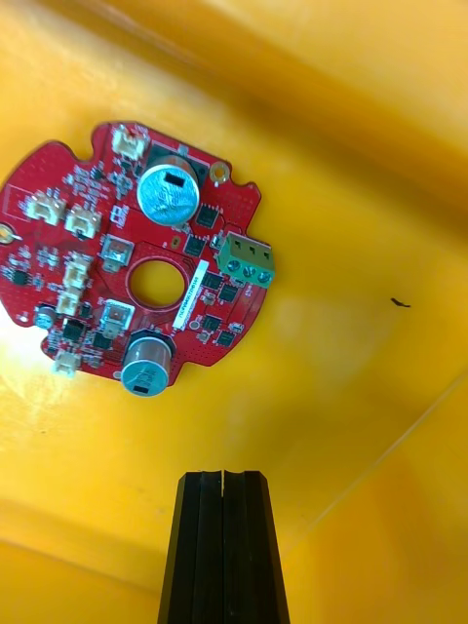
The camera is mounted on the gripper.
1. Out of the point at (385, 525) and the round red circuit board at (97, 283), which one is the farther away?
point at (385, 525)
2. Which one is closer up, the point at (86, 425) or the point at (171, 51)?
point at (171, 51)
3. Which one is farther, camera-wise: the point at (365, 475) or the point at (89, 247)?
point at (365, 475)
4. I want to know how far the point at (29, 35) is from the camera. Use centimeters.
10.4
